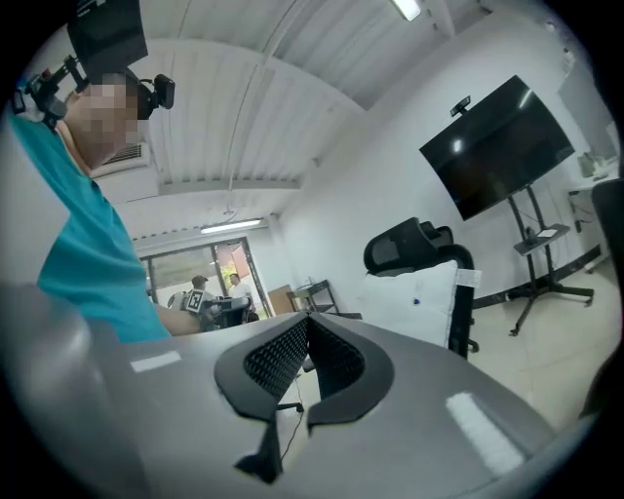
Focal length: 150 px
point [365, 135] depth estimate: 1.631 m
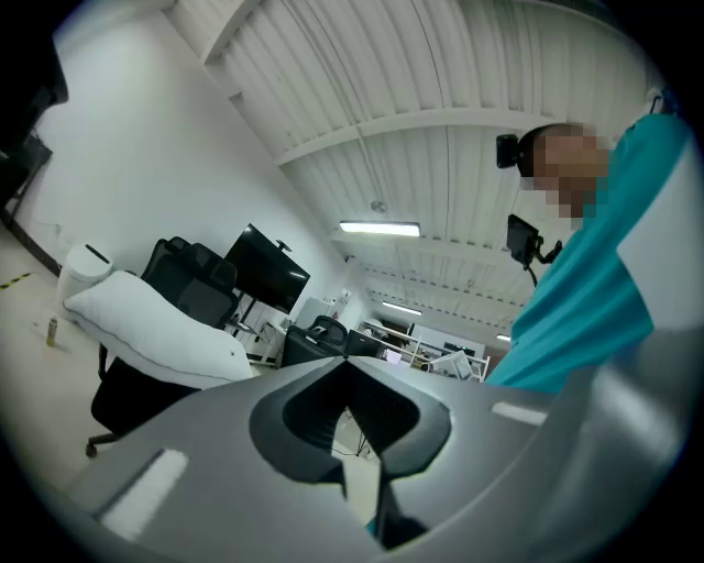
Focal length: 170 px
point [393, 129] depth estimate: 1.127 m
